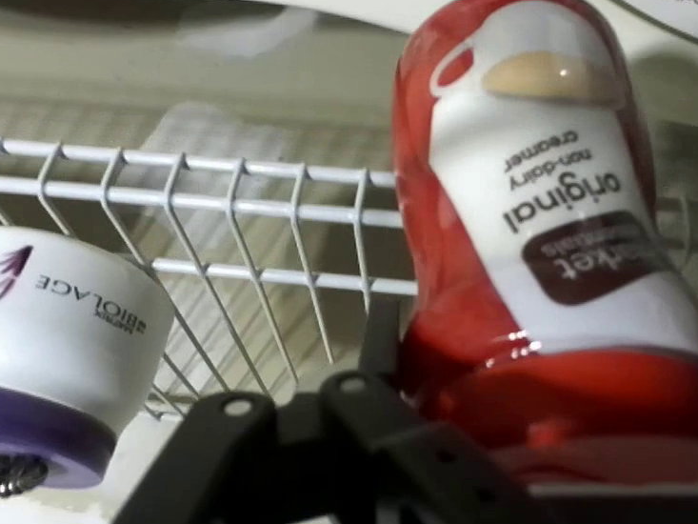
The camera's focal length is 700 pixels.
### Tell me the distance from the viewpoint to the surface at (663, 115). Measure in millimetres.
407 millimetres

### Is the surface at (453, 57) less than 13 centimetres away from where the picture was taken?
no

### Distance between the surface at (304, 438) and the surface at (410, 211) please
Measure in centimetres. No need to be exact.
7 centimetres

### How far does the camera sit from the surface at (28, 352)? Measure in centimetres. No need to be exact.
28 centimetres

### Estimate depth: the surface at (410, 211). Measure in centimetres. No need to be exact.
17 centimetres

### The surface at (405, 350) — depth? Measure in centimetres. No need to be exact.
15 centimetres

